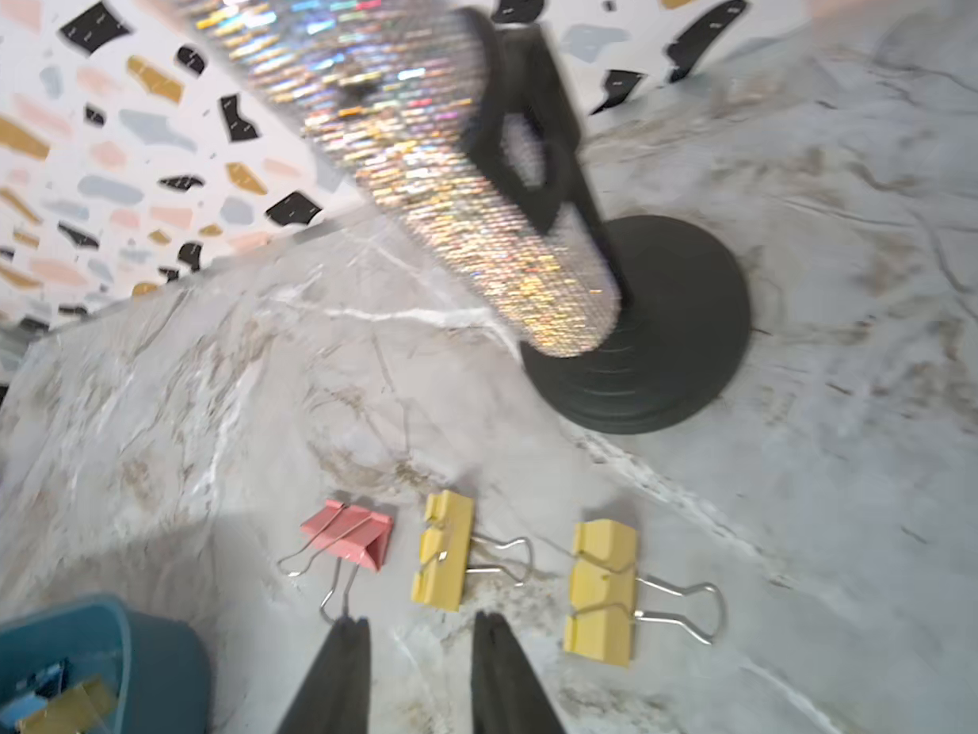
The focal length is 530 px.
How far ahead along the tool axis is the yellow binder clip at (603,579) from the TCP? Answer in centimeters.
Around 9.0 centimeters to go.
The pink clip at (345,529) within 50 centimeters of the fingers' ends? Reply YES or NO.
YES
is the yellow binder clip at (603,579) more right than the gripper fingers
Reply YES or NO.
YES
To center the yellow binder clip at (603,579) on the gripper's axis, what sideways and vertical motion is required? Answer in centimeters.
To line the gripper up with the yellow binder clip at (603,579) in its own frame, it should move 7.3 centimeters to the right and 9.1 centimeters down.
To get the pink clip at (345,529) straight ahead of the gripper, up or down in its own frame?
For pointing at the pink clip at (345,529), the required vertical shift in the gripper's frame is down.
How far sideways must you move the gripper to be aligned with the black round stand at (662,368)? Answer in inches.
Probably 4.3 inches to the right.
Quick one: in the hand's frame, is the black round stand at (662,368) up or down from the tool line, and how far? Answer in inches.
The up/down move of the end effector in its own frame that lines it up with the black round stand at (662,368) is 1.3 inches down.
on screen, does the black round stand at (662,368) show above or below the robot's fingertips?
The black round stand at (662,368) appears above the robot's fingertips in the image.
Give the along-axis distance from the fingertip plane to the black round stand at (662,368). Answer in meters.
The black round stand at (662,368) is 0.150 meters ahead.
